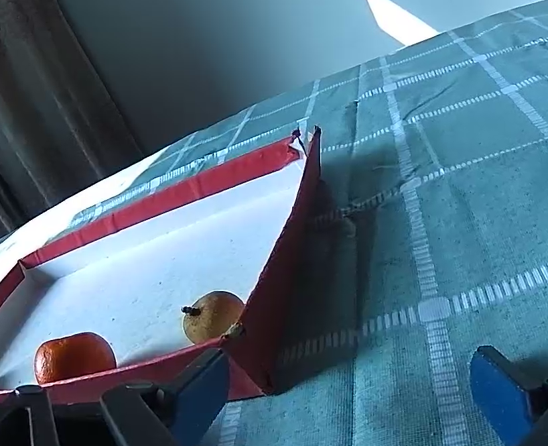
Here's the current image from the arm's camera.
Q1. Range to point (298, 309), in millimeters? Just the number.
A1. 235

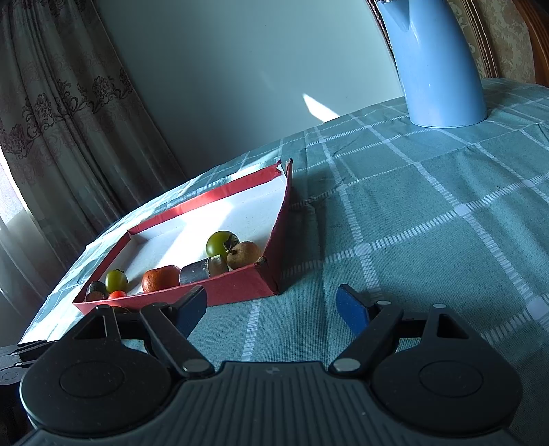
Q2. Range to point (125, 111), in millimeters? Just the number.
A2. 1103

